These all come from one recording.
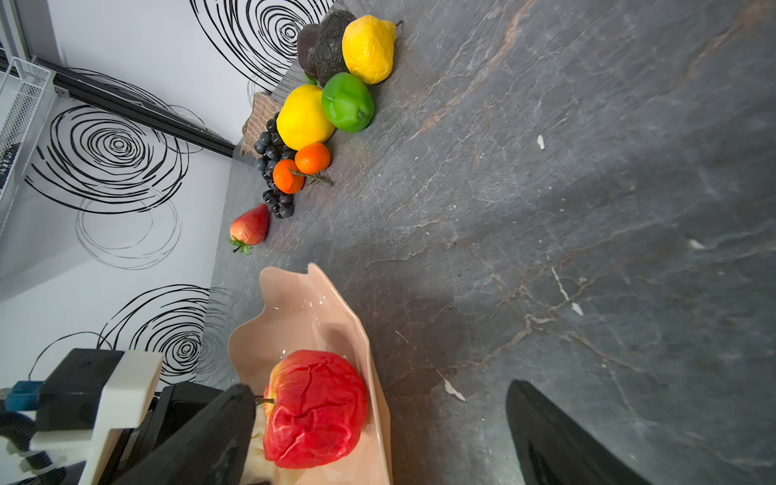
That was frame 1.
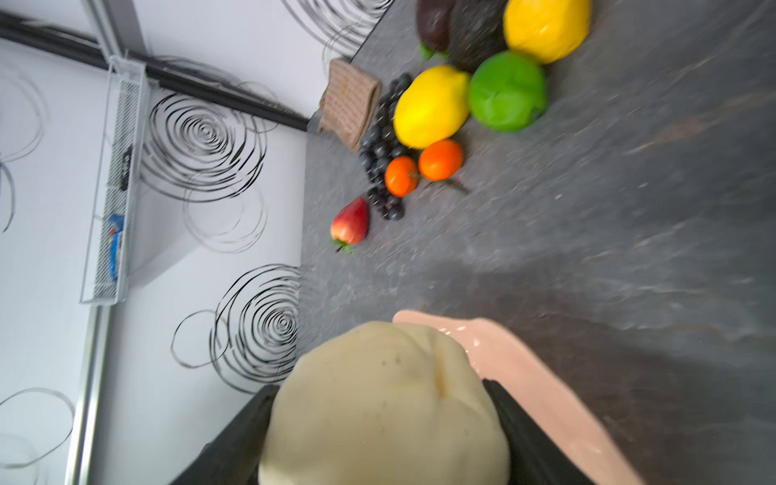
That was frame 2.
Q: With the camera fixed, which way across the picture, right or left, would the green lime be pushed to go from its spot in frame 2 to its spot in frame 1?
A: left
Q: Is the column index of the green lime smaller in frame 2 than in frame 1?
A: no
